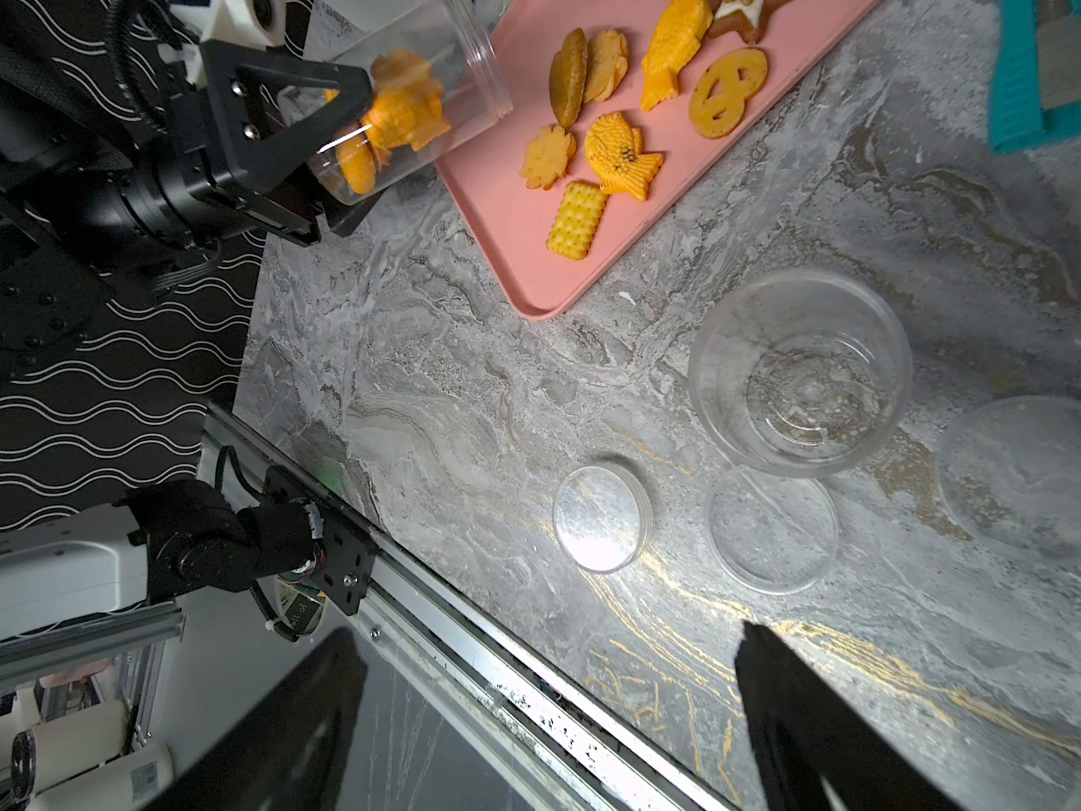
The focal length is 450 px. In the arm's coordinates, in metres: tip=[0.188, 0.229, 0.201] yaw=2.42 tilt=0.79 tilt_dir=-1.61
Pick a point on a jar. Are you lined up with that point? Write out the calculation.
Jar: at (426, 57)
Going straight down, the gripper lands at: (736, 532)
Offset right in the image ≈ -0.142 m
Offset up in the image ≈ 0.255 m
Image right, in the arm's axes = (cos(yaw), sin(yaw)) = (cos(2.42), sin(2.42)) = (-0.751, 0.661)
Image up, in the arm's axes = (-sin(yaw), cos(yaw)) = (-0.661, -0.751)
Move = offset right × image right + offset up × image up = -0.142 × (-0.751, 0.661) + 0.255 × (-0.661, -0.751) = (-0.062, -0.285) m
Goal = tip + move = (0.188, 0.229) + (-0.062, -0.285) = (0.126, -0.056) m
Length of the move = √((-0.062)² + (-0.285)²) = 0.292 m
Lined up (within 0.02 m)? 0.292 ≥ 0.02, so no
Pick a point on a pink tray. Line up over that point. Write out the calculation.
Pink tray: at (543, 280)
Going straight down, the gripper lands at: (736, 532)
Offset right in the image ≈ -0.129 m
Offset up in the image ≈ 0.161 m
Image right, in the arm's axes = (cos(yaw), sin(yaw)) = (cos(2.42), sin(2.42)) = (-0.751, 0.661)
Image up, in the arm's axes = (-sin(yaw), cos(yaw)) = (-0.661, -0.751)
Move = offset right × image right + offset up × image up = -0.129 × (-0.751, 0.661) + 0.161 × (-0.661, -0.751) = (-0.010, -0.206) m
Goal = tip + move = (0.188, 0.229) + (-0.010, -0.206) = (0.178, 0.023) m
Length of the move = √((-0.010)² + (-0.206)²) = 0.206 m
Lined up before moving (within 0.02 m)? 0.206 ≥ 0.02, so no
